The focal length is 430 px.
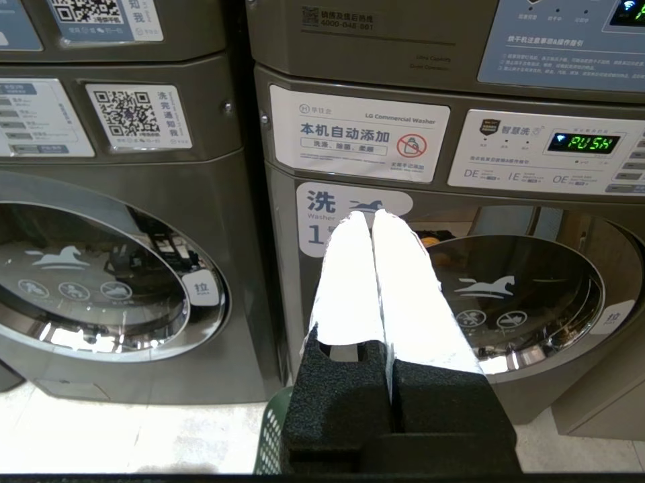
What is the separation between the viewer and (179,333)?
35.27 inches

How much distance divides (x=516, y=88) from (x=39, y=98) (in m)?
0.501

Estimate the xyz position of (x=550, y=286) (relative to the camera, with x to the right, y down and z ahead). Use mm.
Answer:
(377, 74, 716)

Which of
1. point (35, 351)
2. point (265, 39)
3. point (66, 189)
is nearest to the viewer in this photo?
point (265, 39)

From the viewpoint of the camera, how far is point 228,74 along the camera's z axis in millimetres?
504

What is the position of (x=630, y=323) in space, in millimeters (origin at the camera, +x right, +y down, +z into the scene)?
(561, 150, 781)

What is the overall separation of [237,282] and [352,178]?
0.342 m

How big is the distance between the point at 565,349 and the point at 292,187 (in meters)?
0.632

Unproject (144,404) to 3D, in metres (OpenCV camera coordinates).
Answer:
(-0.486, 0.449, 1.218)

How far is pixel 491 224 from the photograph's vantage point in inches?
22.90

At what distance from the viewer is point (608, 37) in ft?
1.230

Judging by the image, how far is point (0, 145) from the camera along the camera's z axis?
537 mm

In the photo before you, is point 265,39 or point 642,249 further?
point 642,249

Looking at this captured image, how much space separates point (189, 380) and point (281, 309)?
33.1 centimetres

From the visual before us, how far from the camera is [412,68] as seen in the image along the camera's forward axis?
418 millimetres

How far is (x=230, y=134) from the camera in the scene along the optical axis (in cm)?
55.9

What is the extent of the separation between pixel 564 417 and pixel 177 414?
1.051m

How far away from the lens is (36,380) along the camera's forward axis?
3.663ft

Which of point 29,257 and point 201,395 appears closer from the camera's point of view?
point 29,257

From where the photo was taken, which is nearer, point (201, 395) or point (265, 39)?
point (265, 39)

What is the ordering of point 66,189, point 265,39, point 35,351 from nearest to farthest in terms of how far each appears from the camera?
1. point 265,39
2. point 66,189
3. point 35,351

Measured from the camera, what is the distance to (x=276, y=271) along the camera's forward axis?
83.9cm

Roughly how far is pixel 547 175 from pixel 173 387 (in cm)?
99.5
